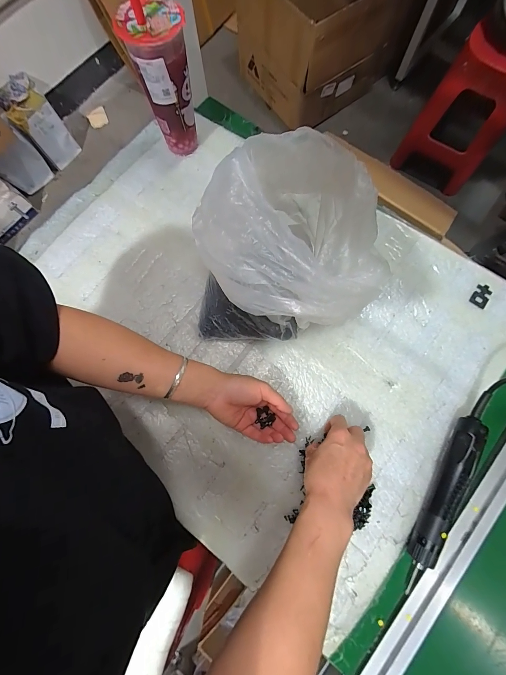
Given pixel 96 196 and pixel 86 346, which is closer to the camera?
pixel 86 346

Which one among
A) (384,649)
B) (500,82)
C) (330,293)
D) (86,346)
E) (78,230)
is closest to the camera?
(330,293)

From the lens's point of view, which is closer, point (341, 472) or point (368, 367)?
point (341, 472)

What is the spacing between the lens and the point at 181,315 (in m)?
0.462

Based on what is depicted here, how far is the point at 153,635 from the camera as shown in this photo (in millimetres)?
595

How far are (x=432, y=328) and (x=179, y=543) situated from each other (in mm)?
487

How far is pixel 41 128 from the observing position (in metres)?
1.295

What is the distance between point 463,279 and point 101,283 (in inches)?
23.39

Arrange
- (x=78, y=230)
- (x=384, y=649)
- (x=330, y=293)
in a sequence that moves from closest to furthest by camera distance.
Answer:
(x=330, y=293) → (x=384, y=649) → (x=78, y=230)

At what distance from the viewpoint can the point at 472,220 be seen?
1415 mm

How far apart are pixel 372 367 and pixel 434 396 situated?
0.316 ft

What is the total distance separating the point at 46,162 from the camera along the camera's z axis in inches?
53.94

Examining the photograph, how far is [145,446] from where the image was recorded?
1.382 feet

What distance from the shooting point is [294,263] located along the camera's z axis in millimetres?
245

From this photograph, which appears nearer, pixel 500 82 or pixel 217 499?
pixel 217 499

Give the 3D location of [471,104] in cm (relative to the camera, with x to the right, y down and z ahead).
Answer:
(83.0, -88.3, 108.8)

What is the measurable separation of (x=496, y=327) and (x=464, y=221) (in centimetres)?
131.2

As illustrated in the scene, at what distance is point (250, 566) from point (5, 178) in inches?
71.17

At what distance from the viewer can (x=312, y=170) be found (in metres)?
0.296

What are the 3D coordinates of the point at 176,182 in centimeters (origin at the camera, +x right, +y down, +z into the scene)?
(-13.7, -27.7, 51.4)

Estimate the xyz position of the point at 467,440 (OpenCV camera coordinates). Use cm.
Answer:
(28.4, 13.6, 37.9)

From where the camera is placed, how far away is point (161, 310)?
464 mm

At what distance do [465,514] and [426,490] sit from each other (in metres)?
0.062
